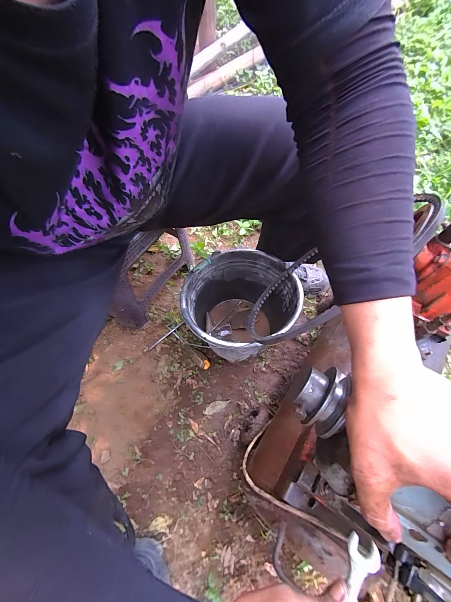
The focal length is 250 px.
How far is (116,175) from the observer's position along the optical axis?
0.244m

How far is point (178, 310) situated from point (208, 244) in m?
0.266

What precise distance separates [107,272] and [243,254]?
341 millimetres

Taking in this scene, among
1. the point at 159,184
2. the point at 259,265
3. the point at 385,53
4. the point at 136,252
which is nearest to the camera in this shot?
the point at 385,53

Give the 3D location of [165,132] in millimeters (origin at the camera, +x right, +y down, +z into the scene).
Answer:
(-62, -172, 258)

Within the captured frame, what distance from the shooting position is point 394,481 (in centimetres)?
18.1

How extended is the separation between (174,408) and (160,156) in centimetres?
58.4

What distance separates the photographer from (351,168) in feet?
0.645

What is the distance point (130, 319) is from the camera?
0.697 m

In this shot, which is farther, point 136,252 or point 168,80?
point 136,252

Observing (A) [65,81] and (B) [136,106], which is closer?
(A) [65,81]

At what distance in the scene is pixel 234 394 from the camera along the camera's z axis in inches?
26.79

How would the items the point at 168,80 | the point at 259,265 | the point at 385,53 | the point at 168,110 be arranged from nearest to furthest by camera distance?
the point at 385,53 → the point at 168,80 → the point at 168,110 → the point at 259,265

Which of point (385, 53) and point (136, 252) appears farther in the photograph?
point (136, 252)

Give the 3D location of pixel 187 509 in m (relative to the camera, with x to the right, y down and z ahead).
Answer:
(-0.084, 0.461, 0.555)

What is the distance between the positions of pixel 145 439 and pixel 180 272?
1.585ft

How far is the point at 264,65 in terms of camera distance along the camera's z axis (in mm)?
1243

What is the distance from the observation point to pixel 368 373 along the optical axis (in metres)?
0.197

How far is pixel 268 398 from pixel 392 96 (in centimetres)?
64.2

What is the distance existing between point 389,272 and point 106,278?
0.392 m

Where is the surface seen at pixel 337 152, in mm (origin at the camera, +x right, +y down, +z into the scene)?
(90, -119, 201)

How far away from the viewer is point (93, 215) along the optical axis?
28.0 cm

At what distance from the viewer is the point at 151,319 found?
0.758 m
